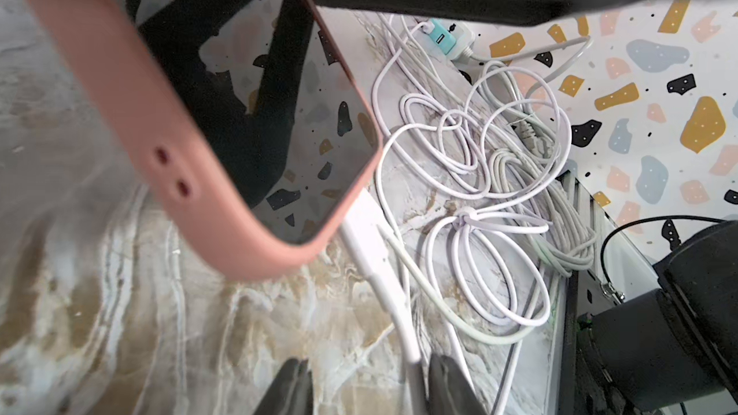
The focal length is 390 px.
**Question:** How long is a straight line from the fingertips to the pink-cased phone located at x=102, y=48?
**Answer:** 0.086 m

